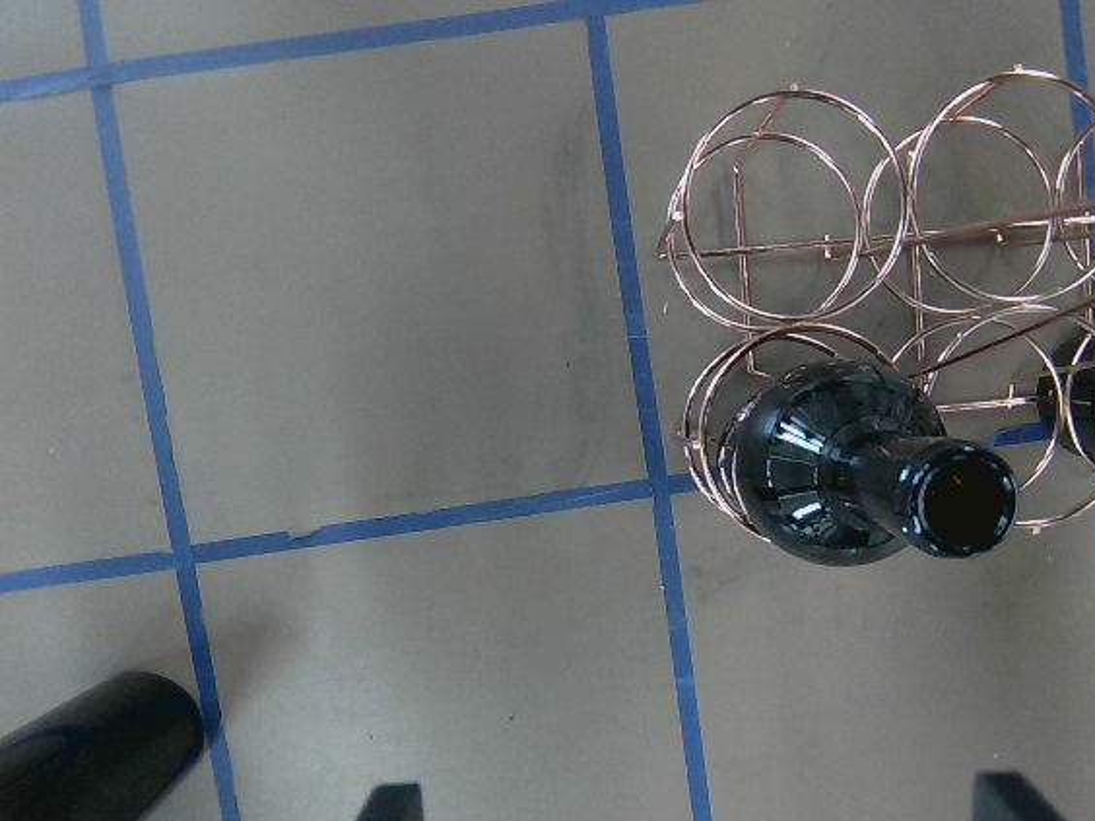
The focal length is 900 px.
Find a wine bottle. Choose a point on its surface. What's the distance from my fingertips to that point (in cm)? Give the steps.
Where the fingertips would meet: pixel (693, 797), depth ≈ 16.0 cm
Wine bottle: pixel (839, 460), depth ≈ 27.0 cm
Forward = object depth - fingertip depth = 27.0 - 16.0 = 11.0 cm
Right of the fingertips ≈ 5.1 cm
Down from the fingertips ≈ -6.0 cm
Straight-line distance = √(forward² + right² + down²) = √(11.0² + 5.1² + (-6.0)²) = 13.5 cm
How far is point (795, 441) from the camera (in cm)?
29.2
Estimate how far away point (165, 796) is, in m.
0.466
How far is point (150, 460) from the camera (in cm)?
45.0
